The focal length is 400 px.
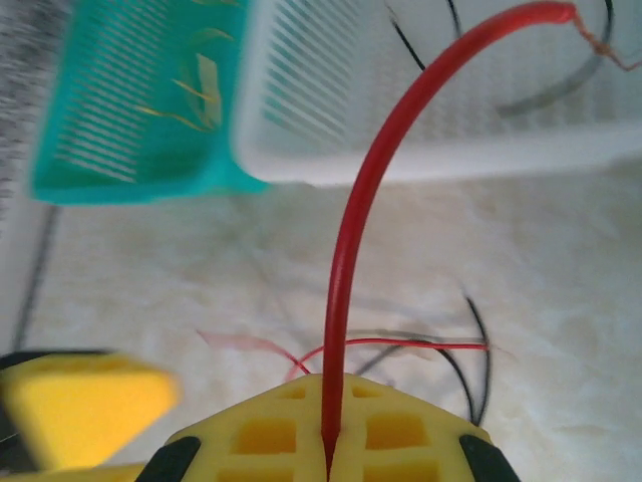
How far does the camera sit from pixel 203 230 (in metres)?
0.405

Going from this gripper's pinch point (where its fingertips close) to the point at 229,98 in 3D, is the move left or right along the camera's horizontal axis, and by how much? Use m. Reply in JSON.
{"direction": "left", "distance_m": 0.064}

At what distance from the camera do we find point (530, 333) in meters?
0.244

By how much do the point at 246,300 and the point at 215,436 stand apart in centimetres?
29.9

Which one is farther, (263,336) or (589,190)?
(263,336)

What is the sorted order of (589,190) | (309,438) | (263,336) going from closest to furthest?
(309,438)
(589,190)
(263,336)

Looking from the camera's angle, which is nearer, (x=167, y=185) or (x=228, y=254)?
(x=167, y=185)

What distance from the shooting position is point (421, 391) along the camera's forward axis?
0.268m

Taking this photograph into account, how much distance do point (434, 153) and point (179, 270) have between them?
30.7cm

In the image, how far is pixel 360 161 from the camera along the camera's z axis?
0.686ft

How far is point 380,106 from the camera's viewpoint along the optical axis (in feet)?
1.069

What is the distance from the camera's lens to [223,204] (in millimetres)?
400

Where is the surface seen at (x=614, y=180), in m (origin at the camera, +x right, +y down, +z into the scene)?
(0.181, -0.040, 0.240)

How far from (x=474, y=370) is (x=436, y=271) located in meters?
0.070

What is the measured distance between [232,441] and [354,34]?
1.163 feet

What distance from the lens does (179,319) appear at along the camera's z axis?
39.4 centimetres

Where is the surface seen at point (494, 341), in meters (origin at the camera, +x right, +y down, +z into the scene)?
(0.111, 0.062, 0.253)

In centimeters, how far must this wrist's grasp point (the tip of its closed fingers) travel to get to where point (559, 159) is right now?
14.0

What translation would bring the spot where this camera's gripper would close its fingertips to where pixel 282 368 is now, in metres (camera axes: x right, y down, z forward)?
(-0.033, 0.066, 0.231)

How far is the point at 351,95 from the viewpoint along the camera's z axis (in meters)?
0.334

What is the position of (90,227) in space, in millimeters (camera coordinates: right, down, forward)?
(-300, -23, 510)

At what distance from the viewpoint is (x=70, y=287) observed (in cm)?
50.2

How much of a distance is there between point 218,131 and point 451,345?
0.215m

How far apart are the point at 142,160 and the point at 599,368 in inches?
18.67

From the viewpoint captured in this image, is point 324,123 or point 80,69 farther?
point 80,69

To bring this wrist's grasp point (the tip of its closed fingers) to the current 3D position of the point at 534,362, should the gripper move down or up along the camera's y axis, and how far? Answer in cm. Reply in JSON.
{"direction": "down", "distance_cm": 3.6}

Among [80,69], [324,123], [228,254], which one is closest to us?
[324,123]
